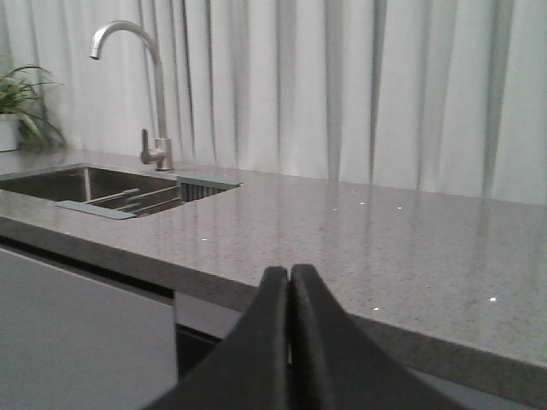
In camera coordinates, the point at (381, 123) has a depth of 99 centimetres.
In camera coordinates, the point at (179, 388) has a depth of 6 centimetres.
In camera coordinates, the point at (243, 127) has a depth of 127 centimetres.
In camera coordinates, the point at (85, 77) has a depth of 153 centimetres.
